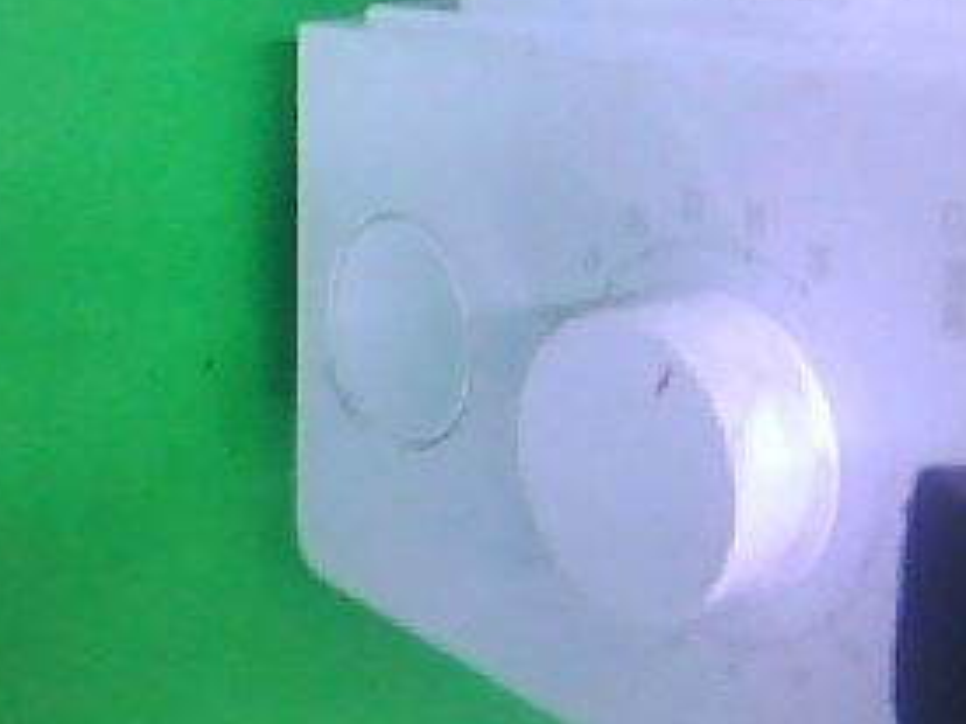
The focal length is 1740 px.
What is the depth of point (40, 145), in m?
0.275
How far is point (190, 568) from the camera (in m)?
0.307
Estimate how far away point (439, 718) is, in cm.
35.0
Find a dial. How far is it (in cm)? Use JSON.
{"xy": [677, 459], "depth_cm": 19.6}
